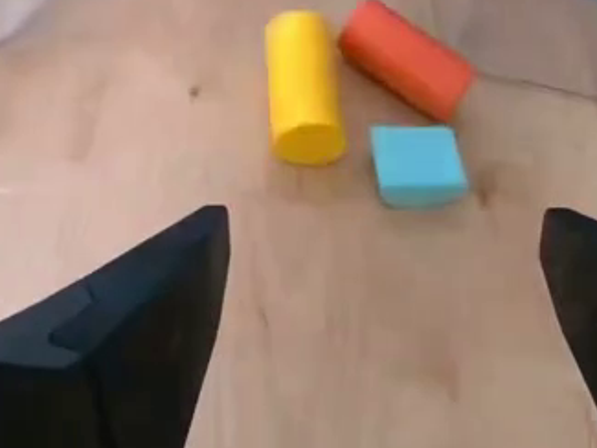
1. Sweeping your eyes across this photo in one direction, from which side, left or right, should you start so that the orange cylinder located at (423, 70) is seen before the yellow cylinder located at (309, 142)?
right
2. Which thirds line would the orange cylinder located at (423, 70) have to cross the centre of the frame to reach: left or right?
left
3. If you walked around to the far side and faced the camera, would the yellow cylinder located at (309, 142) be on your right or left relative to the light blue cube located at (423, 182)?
right
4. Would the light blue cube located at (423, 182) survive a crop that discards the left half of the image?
yes
